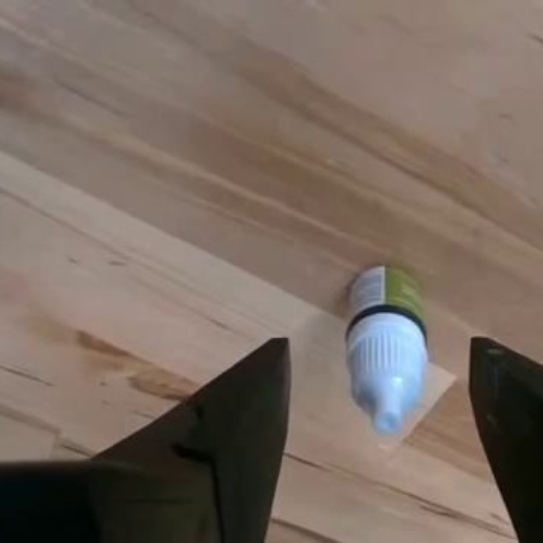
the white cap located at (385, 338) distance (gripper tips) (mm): 9
